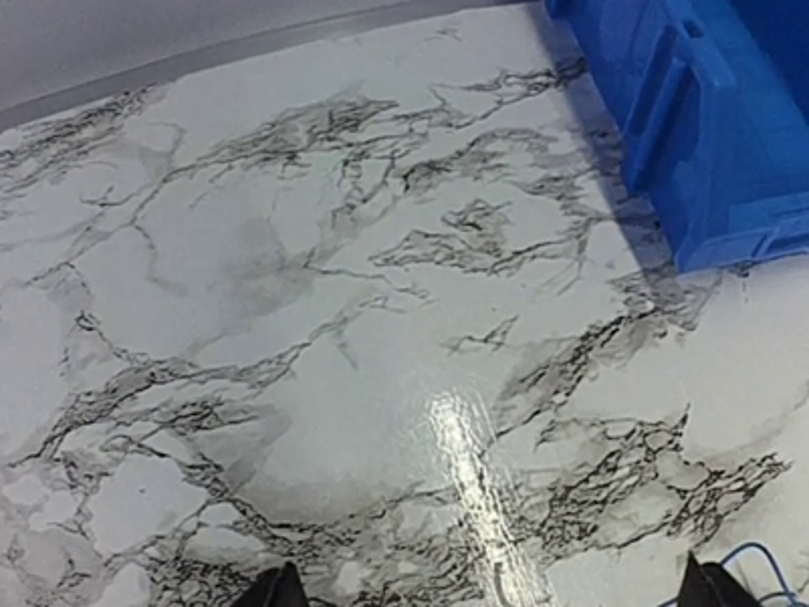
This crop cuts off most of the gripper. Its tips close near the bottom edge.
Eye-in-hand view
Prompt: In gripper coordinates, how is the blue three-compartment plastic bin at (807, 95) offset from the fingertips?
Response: 19.6 cm right; 1.5 cm up; 32.4 cm forward.

